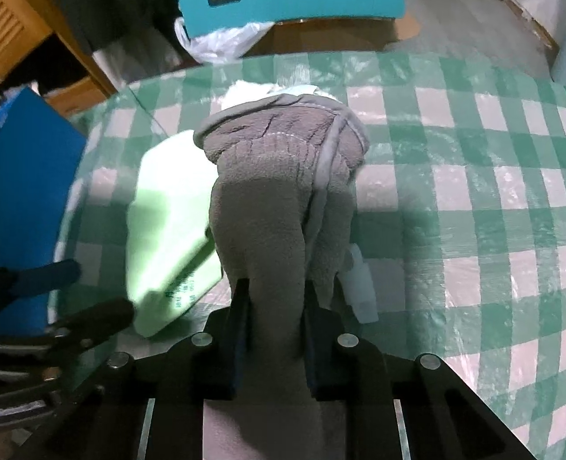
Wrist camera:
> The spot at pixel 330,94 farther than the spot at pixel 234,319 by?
10.9cm
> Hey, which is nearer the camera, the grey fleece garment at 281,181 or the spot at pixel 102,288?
the grey fleece garment at 281,181
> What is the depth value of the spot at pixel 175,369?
6.2cm
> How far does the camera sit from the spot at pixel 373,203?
18.1cm
